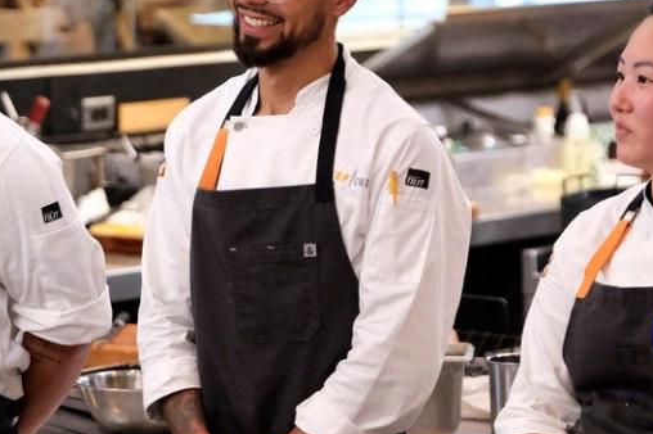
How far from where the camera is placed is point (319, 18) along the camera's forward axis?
4909 mm

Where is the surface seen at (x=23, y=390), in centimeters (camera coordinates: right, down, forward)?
(-48, 28, 521)

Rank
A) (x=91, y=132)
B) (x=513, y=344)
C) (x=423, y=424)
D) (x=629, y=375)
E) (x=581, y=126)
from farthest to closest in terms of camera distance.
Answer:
(x=581, y=126) > (x=91, y=132) > (x=513, y=344) > (x=423, y=424) > (x=629, y=375)

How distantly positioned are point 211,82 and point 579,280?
198 inches

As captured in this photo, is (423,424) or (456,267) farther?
(423,424)

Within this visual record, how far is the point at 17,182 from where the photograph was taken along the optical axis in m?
5.02

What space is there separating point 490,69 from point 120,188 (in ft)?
10.3

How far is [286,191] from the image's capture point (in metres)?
4.85

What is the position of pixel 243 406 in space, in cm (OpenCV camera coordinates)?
(-12, 28, 487)

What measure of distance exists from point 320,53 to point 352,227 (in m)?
0.31

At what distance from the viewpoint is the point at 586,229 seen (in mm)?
4662

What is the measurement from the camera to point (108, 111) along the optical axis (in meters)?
8.99

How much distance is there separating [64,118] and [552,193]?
2.32 m

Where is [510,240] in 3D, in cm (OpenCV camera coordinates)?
(56, 7, 997)

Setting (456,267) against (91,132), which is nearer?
(456,267)

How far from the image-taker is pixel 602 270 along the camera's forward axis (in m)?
4.57

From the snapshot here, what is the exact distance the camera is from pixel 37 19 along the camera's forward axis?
345 inches

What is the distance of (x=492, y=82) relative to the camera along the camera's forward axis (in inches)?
462

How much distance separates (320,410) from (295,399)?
108mm

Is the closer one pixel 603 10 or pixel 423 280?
pixel 423 280

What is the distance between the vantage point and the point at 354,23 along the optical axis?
1045 centimetres

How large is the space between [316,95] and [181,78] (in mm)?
4481

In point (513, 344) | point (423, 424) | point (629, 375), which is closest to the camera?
point (629, 375)
